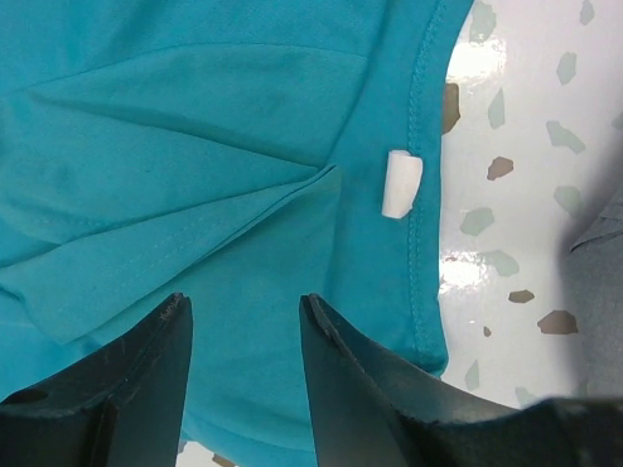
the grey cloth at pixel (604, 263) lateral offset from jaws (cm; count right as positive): 13.7
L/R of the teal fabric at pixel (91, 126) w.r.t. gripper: left
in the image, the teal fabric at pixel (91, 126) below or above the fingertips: above
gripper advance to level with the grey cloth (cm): 3.3
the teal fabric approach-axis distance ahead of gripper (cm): 8.8
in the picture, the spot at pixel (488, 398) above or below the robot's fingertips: below
